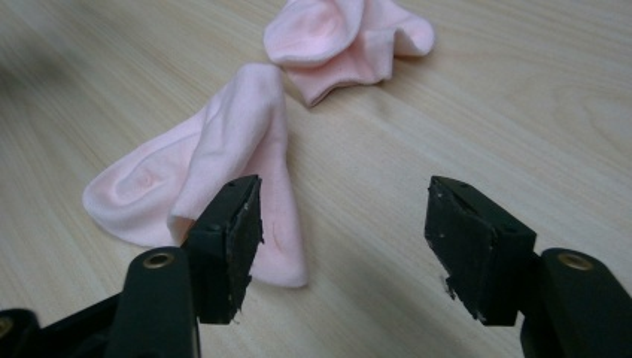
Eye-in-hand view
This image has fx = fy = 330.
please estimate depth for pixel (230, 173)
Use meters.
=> About 0.136 m
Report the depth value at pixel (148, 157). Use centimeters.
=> About 17.3 cm
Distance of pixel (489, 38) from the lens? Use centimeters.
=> About 17.9 cm
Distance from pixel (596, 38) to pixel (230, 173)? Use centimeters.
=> About 19.8 cm
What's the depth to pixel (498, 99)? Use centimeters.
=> About 16.2 cm
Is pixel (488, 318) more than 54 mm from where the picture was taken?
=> Yes
